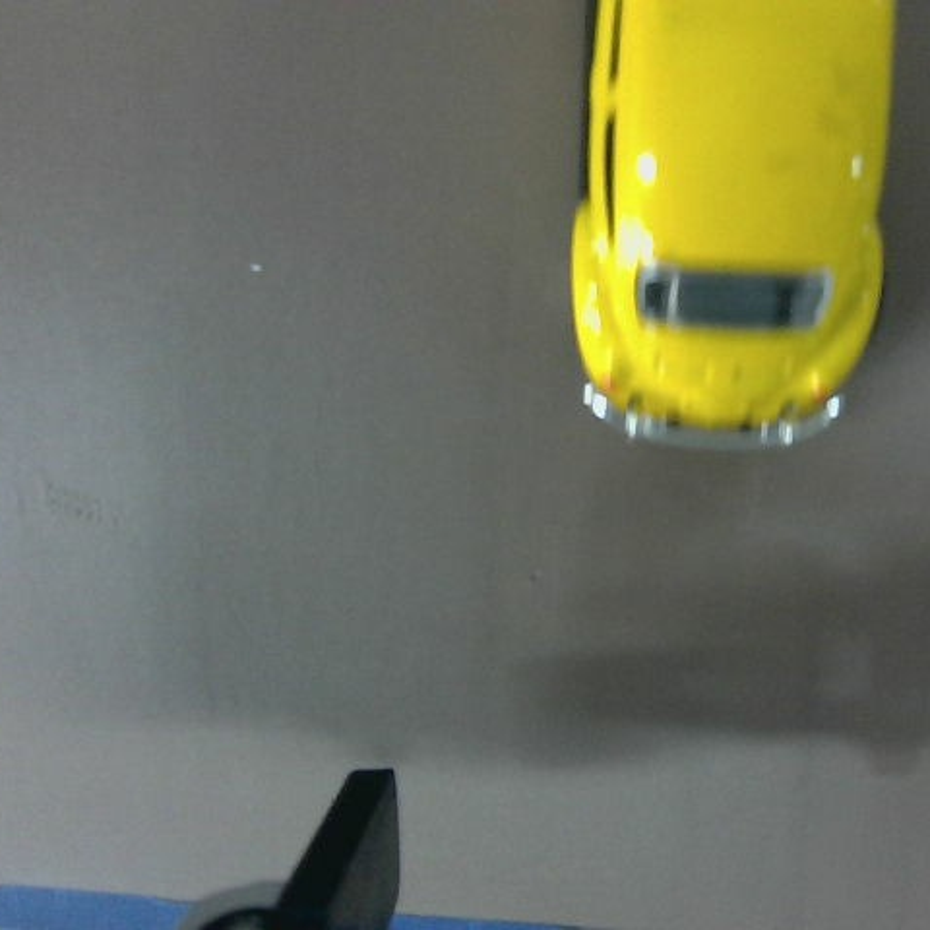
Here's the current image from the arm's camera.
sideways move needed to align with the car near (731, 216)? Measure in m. Right: 0.005 metres.
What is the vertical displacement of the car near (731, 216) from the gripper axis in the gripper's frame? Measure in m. Up: 0.095 metres.
